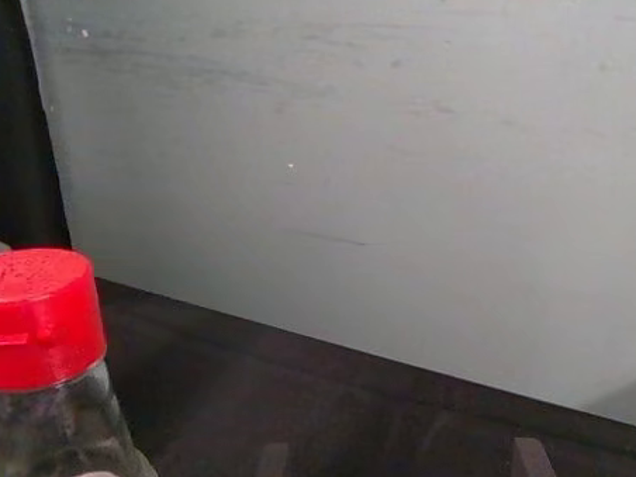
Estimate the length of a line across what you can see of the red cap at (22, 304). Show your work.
True size ≈ 3.3 cm
Opposite edges: (13, 251), (38, 388)
Size in the image = √((38 - 13)² + (388 - 251)²) = 139 px
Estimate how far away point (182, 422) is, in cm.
33.6
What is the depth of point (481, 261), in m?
0.674
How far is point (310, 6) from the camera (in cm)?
63.5
